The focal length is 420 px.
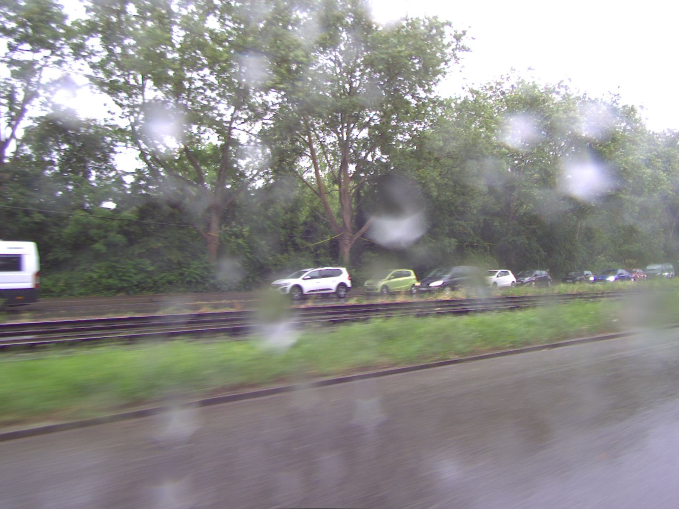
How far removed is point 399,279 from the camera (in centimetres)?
2568

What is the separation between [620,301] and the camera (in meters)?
10.5

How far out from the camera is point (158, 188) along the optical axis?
2526cm

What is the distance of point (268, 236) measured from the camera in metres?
27.8

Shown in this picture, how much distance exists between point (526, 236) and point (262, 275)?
29.2m

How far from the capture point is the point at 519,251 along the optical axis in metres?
42.0

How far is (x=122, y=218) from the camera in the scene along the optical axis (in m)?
22.2

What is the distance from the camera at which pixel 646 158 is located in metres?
43.1

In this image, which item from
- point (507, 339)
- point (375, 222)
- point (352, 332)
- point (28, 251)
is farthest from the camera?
point (375, 222)

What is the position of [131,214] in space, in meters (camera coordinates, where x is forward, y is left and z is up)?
(20.61, 10.49, 1.93)

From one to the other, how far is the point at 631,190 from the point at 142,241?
40.5 metres

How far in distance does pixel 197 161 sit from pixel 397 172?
1436 centimetres

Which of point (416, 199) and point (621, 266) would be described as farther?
point (621, 266)

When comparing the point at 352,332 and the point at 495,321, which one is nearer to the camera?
the point at 352,332

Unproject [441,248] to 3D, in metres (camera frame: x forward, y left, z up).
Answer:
(33.69, -8.14, 0.43)

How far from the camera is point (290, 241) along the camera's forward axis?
93.4 feet

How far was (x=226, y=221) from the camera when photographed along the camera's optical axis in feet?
90.9

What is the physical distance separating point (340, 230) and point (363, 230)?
4424 millimetres

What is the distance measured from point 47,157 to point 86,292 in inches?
468

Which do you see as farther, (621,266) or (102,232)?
(621,266)

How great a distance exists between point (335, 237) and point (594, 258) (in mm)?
39473

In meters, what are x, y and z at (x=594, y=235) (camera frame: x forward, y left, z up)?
(58.16, -34.53, 2.50)

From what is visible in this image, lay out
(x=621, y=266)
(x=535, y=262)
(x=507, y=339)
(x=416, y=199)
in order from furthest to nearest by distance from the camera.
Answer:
(x=621, y=266) > (x=535, y=262) > (x=416, y=199) > (x=507, y=339)
